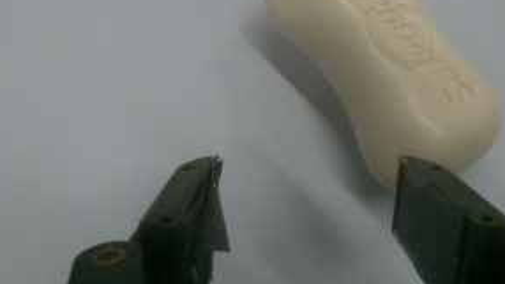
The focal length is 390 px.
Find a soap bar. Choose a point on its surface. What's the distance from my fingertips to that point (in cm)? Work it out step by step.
Where the fingertips would meet: at (303, 180), depth ≈ 11.2 cm
Soap bar: at (345, 9), depth ≈ 12.7 cm
Forward = object depth − fingertip depth = 12.7 − 11.2 = 1.5 cm
Right of the fingertips ≈ 1.5 cm
Down from the fingertips ≈ -5.6 cm
Total distance = √(forward² + right² + down²) = √(1.5² + 1.5² + (-5.6)²) = 6.0 cm
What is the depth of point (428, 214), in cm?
8.2
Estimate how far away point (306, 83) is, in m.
0.151
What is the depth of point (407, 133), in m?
0.121
